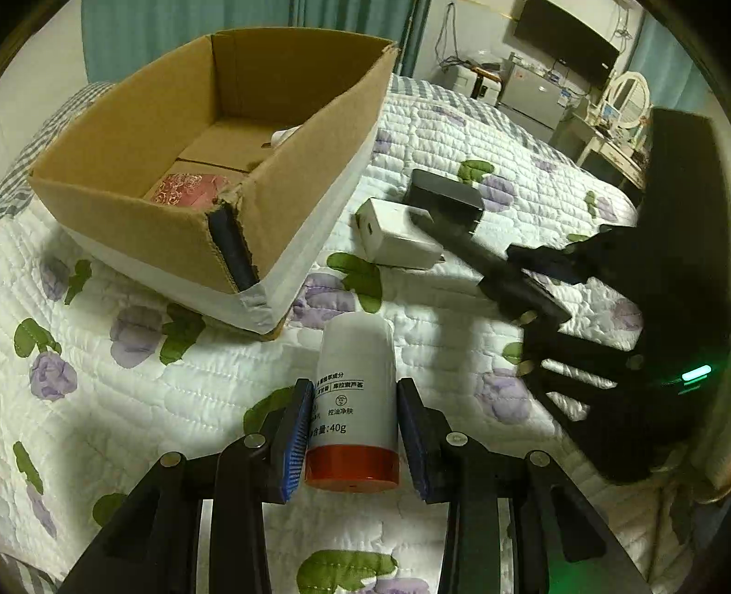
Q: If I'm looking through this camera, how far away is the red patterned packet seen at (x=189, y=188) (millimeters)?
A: Around 179 millimeters.
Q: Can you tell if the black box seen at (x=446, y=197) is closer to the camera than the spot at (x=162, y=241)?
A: No
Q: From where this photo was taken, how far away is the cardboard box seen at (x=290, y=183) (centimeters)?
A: It's 8.9 centimeters away.
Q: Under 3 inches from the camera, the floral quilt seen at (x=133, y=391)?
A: No
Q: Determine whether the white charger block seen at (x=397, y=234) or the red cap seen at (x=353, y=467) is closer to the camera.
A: The red cap is nearer the lens.
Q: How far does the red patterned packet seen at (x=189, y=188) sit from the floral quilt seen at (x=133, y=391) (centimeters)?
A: My estimate is 15.3 centimeters.
